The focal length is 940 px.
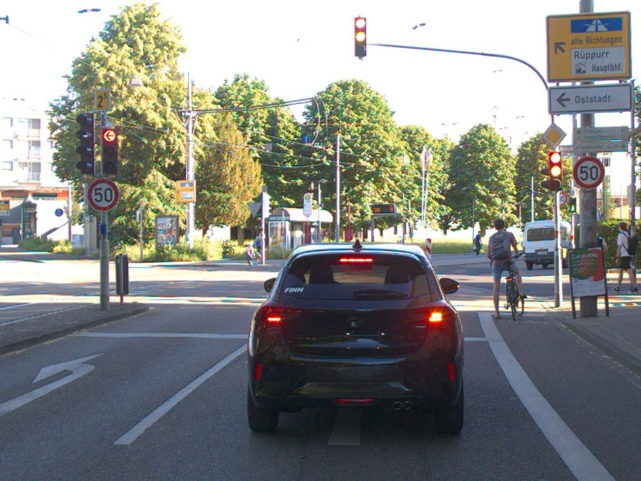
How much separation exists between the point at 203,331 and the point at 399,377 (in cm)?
831

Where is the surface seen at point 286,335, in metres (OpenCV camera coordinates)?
(-0.25, 0.67, 7.03)

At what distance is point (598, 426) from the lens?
755 cm

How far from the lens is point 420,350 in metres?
6.97

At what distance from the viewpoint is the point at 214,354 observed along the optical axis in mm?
12283

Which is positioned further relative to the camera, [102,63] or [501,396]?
[102,63]

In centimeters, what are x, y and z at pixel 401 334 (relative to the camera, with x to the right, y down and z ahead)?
(60, 66, 693)

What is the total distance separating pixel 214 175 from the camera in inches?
2546

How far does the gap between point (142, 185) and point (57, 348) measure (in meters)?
50.7

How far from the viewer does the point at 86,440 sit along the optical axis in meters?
7.12

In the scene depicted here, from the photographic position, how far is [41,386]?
9.60m

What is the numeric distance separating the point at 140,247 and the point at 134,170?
475 centimetres

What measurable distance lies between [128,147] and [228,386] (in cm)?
5338

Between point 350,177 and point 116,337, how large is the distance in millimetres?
63111

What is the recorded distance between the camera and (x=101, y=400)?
28.9 feet

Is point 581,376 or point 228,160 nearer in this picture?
point 581,376

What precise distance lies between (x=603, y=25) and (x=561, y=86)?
131 centimetres

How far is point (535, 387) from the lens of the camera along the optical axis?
9.41m

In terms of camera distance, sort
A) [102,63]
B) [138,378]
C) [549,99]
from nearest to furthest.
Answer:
[138,378], [549,99], [102,63]

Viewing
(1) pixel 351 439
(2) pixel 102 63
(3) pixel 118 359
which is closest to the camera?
(1) pixel 351 439

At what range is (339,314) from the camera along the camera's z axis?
22.9ft

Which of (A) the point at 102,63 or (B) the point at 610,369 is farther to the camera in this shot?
(A) the point at 102,63

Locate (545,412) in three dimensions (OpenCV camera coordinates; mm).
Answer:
(1976, 1438, 8152)
